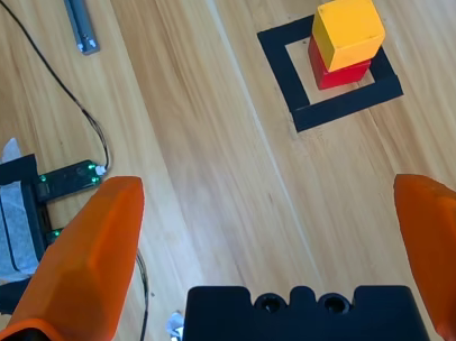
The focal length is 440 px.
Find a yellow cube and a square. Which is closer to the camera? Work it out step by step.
Yellow cube: at (348, 33), depth ≈ 32.3 cm
Square: at (385, 89), depth ≈ 39.6 cm
Comparison: 32.3 < 39.6
Answer: yellow cube
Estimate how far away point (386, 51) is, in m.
0.402
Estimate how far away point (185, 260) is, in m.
0.375
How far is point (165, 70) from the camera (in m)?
0.404
